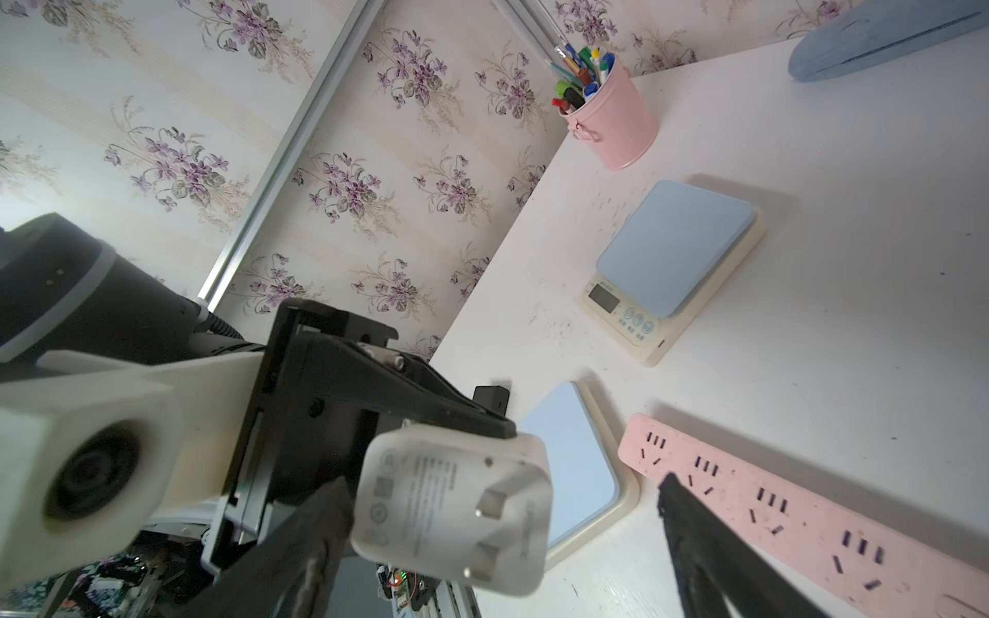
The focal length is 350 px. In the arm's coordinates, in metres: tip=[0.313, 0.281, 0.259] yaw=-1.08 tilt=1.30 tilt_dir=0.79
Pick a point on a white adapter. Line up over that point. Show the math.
White adapter: pixel (455, 509)
Spot straight below the gripper: (508, 506)
Gap right in the image ≈ -0.013 m
Gap up in the image ≈ 0.000 m
Image right, in the arm's axes = (cos(yaw), sin(yaw)) = (cos(-1.08), sin(-1.08)) = (0.471, -0.882)
Image up, in the arm's axes = (-sin(yaw), cos(yaw)) = (0.882, 0.471)
Move = gap right * image right + gap up * image up = -0.013 * (0.471, -0.882) + 0.000 * (0.882, 0.471) = (-0.006, 0.011) m
Goal = tip + move = (0.313, 0.281) + (-0.006, 0.011) = (0.307, 0.292) m
Distance to move = sqrt((-0.006)^2 + 0.011^2) = 0.013 m
Lined up before the move (within 0.02 m)? 0.013 < 0.02, so yes
